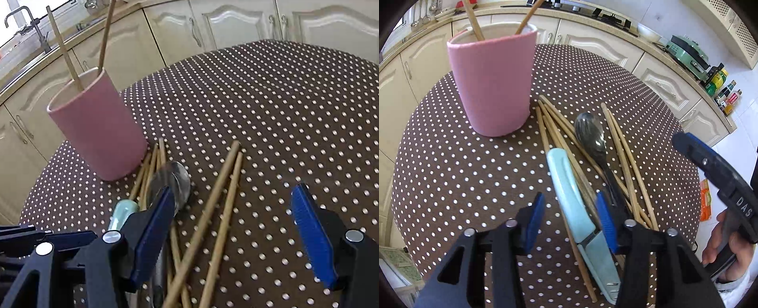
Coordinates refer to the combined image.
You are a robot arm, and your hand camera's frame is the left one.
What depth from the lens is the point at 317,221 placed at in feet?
0.275

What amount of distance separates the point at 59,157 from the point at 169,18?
873 millimetres

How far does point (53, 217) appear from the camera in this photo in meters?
0.281

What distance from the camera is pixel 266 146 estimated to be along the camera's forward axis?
0.232m

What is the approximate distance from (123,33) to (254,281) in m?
1.246

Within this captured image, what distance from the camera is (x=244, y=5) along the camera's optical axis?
66.7 cm

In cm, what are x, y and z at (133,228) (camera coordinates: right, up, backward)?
(-2.3, -2.9, -9.1)

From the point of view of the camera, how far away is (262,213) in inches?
7.33

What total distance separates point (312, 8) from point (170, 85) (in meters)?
0.454

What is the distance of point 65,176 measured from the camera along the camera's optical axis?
0.334 metres

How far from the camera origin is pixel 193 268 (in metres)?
0.178

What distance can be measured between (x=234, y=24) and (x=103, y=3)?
1.161m

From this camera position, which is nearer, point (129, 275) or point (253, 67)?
point (129, 275)

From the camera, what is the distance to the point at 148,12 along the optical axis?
1.078 metres

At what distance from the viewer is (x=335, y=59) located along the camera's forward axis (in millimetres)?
290

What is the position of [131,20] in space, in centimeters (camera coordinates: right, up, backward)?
(-32.2, 66.5, -110.4)

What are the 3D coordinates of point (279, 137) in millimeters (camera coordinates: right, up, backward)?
(89, 17, -234)

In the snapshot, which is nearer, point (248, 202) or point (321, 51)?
point (248, 202)

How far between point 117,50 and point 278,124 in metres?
1.115

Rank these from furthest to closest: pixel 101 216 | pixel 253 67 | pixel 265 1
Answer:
1. pixel 265 1
2. pixel 253 67
3. pixel 101 216

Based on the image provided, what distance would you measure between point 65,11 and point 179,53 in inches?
36.92

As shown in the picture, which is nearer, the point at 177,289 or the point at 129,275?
the point at 129,275

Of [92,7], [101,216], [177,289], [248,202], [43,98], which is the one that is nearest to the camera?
[177,289]
